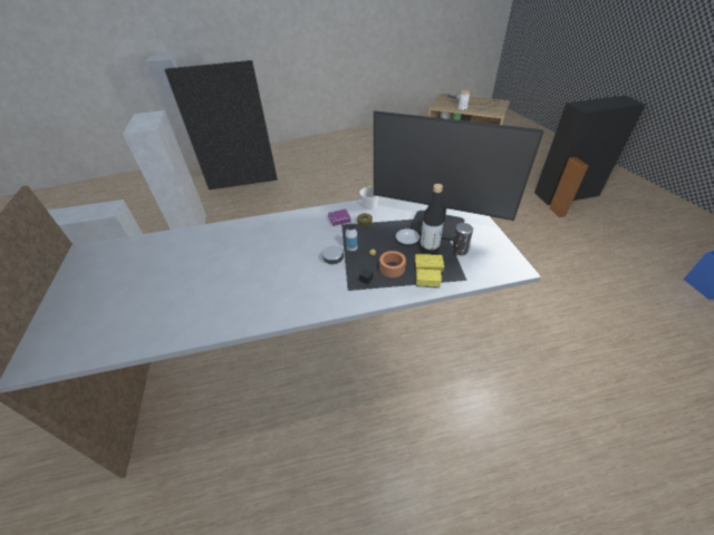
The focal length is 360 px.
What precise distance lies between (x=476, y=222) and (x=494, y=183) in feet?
0.87

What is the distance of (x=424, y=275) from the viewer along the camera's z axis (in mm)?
1312

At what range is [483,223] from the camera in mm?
1588

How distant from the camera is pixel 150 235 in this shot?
1.61 metres

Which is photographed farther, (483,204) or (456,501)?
(456,501)

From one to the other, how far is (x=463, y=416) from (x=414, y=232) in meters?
0.98

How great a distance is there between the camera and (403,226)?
62.58 inches

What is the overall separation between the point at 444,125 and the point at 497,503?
1562 millimetres

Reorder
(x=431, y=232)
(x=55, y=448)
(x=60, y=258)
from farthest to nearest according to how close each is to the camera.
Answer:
(x=55, y=448) > (x=60, y=258) > (x=431, y=232)

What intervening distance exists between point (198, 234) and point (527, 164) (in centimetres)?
136.8

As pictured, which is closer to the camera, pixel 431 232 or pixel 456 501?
pixel 431 232

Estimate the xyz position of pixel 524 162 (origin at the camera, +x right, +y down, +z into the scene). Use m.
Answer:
(0.592, -0.371, 1.265)

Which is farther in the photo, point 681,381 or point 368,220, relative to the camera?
point 681,381

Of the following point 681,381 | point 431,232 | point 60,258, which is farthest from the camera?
point 681,381

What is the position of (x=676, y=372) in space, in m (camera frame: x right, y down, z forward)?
(1.721, 0.568, 1.934)

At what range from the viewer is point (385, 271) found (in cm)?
135.8

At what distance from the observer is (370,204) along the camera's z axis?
1662 mm

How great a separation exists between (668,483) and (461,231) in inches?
57.50

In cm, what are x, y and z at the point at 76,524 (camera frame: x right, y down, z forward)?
(-119.6, 109.6, 153.0)

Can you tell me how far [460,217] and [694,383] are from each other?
62.14 inches

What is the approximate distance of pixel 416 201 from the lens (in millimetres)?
1536

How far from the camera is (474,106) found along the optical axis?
259.9 centimetres

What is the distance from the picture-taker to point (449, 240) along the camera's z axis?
1.51 m
